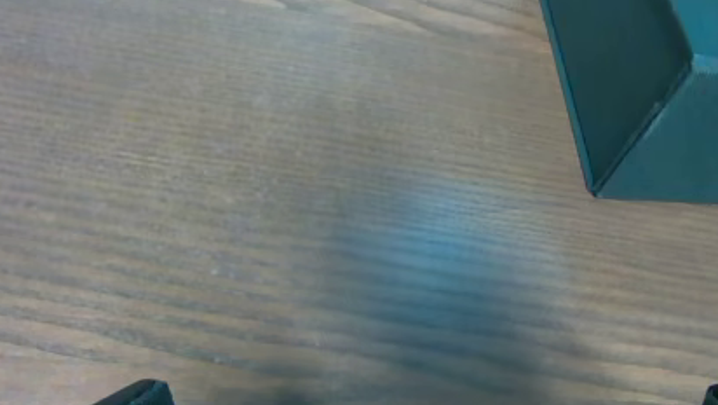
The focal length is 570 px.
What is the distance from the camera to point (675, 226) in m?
0.239

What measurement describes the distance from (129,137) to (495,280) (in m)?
0.154

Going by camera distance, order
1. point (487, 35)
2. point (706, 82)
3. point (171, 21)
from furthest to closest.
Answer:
point (487, 35) > point (171, 21) > point (706, 82)

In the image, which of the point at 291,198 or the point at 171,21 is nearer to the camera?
the point at 291,198

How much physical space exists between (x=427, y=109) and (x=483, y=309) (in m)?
0.098

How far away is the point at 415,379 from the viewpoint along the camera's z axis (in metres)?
0.193

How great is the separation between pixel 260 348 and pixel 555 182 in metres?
0.143

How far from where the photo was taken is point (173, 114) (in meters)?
0.242

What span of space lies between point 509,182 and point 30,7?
221mm

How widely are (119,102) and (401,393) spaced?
16.1 centimetres

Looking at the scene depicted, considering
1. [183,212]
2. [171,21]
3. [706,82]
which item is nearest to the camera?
[706,82]

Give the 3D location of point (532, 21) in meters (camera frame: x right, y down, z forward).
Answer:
(0.095, -0.099, 0.303)

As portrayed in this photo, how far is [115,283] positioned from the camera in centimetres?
20.2

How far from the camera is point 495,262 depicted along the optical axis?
22.0 centimetres

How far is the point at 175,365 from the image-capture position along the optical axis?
18.8 centimetres

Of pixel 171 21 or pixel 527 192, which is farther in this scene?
pixel 171 21

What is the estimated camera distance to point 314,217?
0.731 ft

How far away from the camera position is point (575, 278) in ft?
0.722

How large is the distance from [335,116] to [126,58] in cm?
9.2

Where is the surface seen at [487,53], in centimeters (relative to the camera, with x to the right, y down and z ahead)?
(6.6, -7.6, 28.4)

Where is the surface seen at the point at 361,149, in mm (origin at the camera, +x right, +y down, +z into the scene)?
(2, -22, 243)

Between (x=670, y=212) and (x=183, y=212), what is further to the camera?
(x=670, y=212)

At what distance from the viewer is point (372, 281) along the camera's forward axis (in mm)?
211
